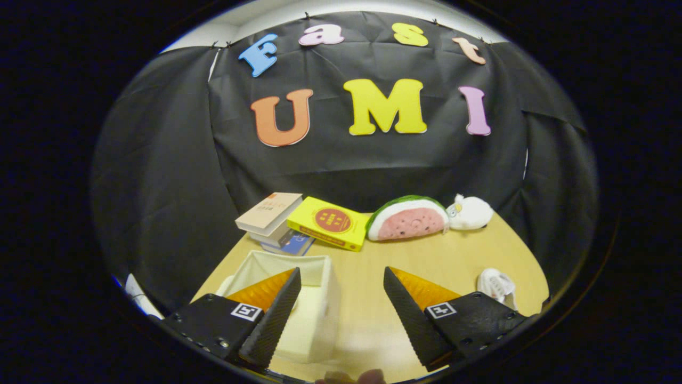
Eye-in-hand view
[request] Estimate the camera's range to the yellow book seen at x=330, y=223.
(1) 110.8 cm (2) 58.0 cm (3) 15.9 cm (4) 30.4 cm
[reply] (2) 58.0 cm
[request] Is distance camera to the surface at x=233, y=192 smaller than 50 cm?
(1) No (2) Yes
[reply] (1) No
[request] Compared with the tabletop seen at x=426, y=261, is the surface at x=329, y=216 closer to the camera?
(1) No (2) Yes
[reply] (1) No
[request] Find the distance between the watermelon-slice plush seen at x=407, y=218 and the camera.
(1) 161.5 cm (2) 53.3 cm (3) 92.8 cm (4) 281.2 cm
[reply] (2) 53.3 cm
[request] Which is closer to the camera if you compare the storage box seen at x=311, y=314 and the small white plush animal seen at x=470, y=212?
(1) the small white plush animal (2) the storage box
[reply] (2) the storage box
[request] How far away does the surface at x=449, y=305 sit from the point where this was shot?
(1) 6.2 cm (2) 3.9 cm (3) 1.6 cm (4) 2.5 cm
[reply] (1) 6.2 cm
